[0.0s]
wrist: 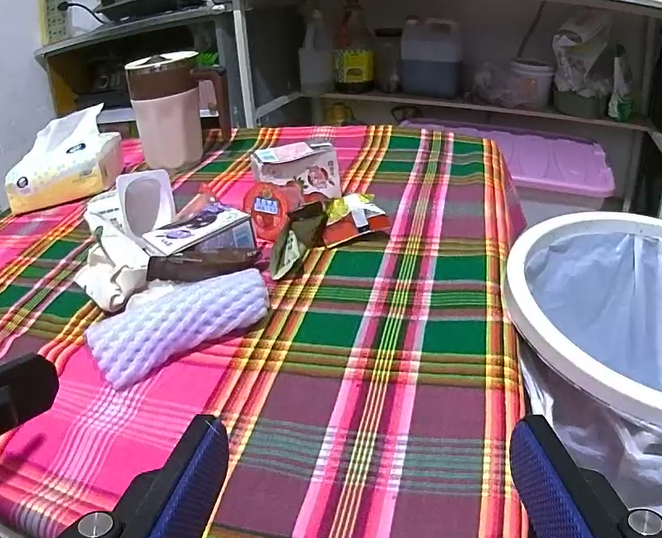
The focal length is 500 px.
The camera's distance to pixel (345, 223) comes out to 38 cm.
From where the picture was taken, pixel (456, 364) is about 26 cm away.
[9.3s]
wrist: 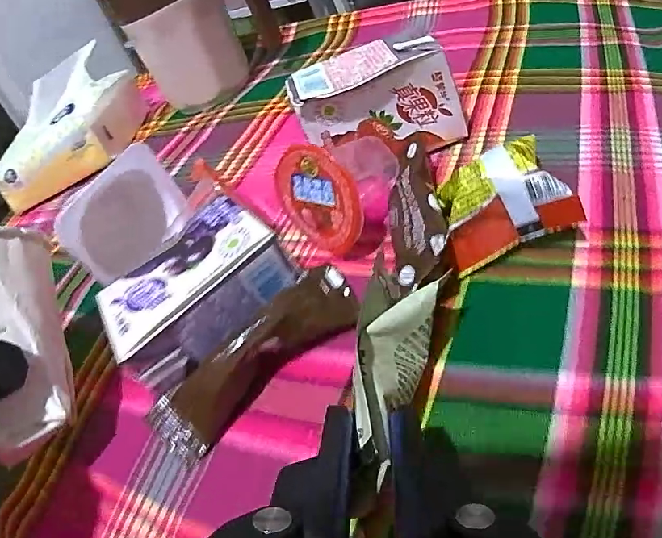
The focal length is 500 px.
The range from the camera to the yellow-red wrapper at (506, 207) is 16 cm.
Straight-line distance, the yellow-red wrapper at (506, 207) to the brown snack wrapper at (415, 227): 3 cm.
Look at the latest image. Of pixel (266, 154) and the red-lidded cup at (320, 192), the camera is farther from pixel (266, 154).
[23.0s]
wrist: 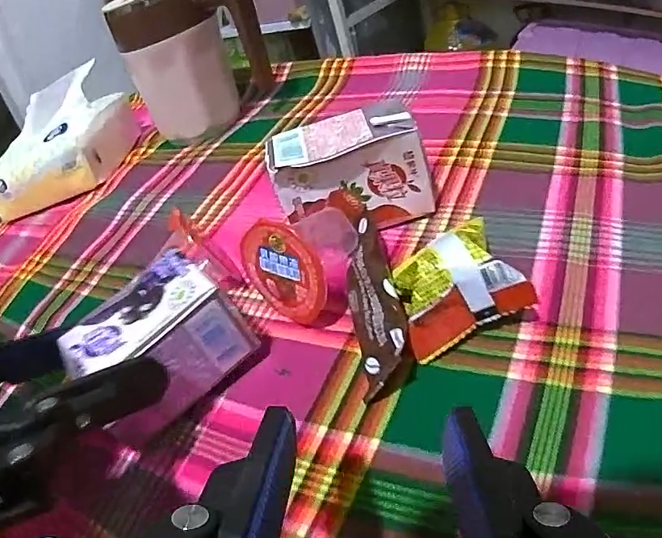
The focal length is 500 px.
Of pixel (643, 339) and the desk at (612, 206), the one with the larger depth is the desk at (612, 206).
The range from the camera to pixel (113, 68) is 130 cm.
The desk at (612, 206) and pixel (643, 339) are 8 cm apart.
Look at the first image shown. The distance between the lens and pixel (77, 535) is 7 cm.
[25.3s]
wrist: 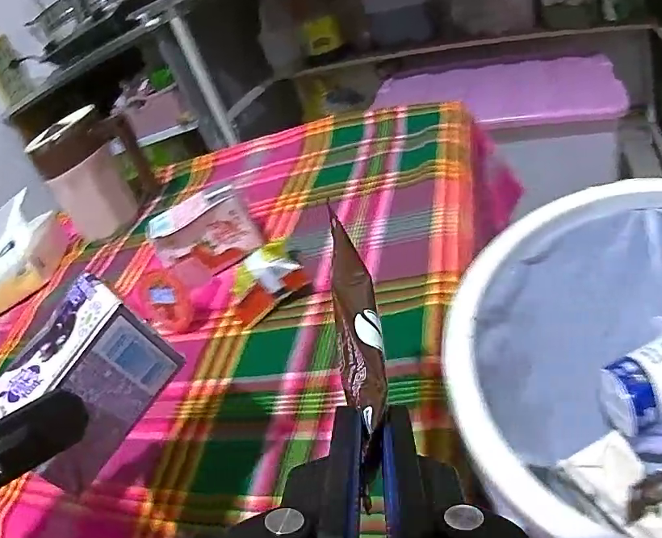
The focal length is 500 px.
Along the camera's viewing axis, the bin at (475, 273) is 26 cm out.
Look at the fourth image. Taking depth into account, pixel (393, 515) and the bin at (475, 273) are 19 cm apart.
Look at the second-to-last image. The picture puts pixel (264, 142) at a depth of 36 cm.
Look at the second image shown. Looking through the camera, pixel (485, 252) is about 17 cm away.
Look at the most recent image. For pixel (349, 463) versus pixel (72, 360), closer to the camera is pixel (349, 463).
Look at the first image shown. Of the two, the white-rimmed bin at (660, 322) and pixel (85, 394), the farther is the white-rimmed bin at (660, 322).
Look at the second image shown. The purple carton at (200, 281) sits 17 cm from the camera.
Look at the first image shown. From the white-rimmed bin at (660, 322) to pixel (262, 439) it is 37 cm.
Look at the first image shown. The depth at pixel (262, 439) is 23 cm.
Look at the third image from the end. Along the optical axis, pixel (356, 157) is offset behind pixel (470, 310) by 6 cm.
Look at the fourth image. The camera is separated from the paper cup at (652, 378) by 25 cm.
